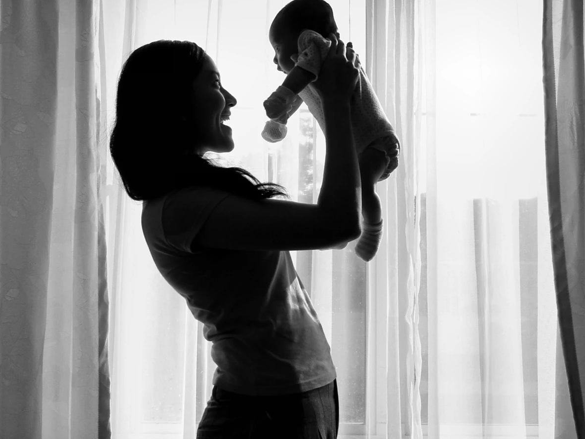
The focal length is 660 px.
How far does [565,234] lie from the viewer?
1760 millimetres

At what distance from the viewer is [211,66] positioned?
1.09m

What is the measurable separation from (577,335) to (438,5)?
0.94m

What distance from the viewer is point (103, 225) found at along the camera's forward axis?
5.31ft

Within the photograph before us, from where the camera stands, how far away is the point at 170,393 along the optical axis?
67.2 inches

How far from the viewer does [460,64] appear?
183cm

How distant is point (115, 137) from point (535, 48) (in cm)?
127

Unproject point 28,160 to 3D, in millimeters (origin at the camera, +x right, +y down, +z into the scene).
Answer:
(-670, -150, 1628)

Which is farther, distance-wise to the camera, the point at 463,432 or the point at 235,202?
the point at 463,432

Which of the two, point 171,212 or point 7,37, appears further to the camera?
point 7,37

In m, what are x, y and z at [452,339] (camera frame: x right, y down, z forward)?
(0.42, 0.32, 1.78)

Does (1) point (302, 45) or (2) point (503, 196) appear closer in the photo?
(1) point (302, 45)

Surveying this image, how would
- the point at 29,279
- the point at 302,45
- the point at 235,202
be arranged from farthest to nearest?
1. the point at 29,279
2. the point at 302,45
3. the point at 235,202

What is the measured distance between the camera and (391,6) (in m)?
1.83

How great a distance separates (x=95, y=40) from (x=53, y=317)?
0.72m

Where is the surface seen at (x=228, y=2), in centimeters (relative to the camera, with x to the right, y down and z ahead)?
(-17, -58, 177)

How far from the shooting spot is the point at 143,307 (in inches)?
67.1

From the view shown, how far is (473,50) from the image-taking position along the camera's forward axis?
1.84m

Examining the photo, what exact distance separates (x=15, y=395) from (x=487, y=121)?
1.42 meters

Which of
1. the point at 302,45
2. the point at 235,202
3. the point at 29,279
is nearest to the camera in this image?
the point at 235,202

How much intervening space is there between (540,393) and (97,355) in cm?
116

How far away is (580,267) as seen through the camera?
175 centimetres

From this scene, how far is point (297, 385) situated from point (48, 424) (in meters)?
0.91
